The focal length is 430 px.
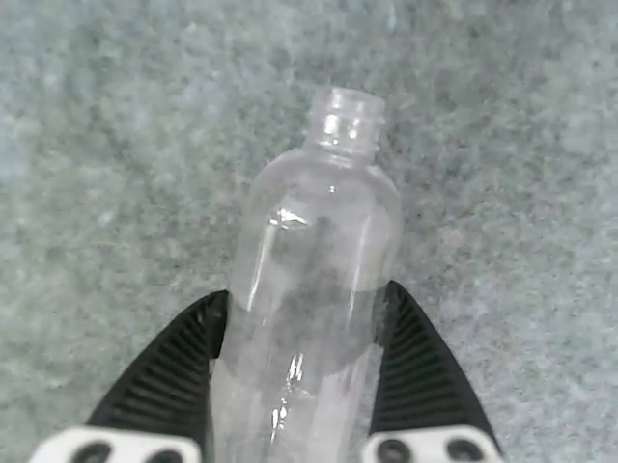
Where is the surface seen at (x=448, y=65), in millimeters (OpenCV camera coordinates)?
(38, -49, 128)

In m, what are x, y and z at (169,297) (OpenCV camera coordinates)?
(-0.046, 0.020, 0.135)

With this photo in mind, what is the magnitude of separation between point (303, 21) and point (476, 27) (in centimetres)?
5.0

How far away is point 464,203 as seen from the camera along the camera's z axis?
137mm

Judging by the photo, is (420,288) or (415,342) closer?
(415,342)

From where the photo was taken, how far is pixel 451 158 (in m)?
0.133

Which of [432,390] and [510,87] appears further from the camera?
[510,87]

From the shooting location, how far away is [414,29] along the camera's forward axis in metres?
0.126

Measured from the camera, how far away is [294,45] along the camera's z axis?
0.125 meters

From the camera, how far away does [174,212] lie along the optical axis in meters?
0.130

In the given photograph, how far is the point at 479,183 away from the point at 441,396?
0.232 feet

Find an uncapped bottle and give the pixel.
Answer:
(319, 222)

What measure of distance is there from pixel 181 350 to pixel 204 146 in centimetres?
5.9

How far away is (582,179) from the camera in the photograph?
14.1cm

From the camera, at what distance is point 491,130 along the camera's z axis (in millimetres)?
132

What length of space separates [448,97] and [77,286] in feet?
0.409

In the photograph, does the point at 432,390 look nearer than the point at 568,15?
Yes

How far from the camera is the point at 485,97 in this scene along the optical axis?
0.130 m
